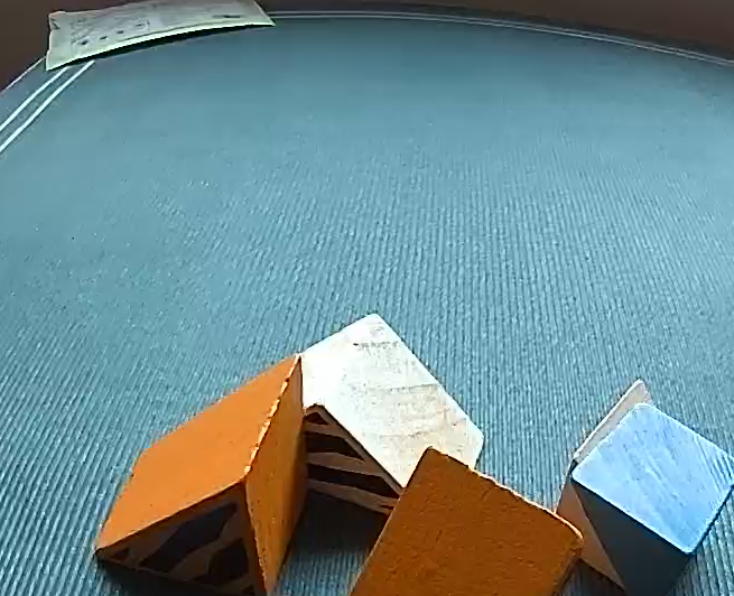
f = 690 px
Estimate how far pixel [65, 74] lies from pixel [626, 297] in the physical scene. Use centimetres. Leave out the unit.
Answer:
34.2
Estimate how far pixel [304, 121] lies from pixel [663, 380] in the physical scene. Use centimetres. Leave out the unit.
Answer:
19.6
Estimate how far pixel [442, 253] lies from pixel [265, 392] in the physical scene. Use centimetres. Leave out the unit.
Answer:
11.6
Do you think pixel [304, 121] or pixel [442, 253] is closer to the camera?
Answer:
pixel [442, 253]
Compute the depth of pixel [265, 392] in camera coordinates. Use centimetres. Leave out the unit.
Answer:
12.1
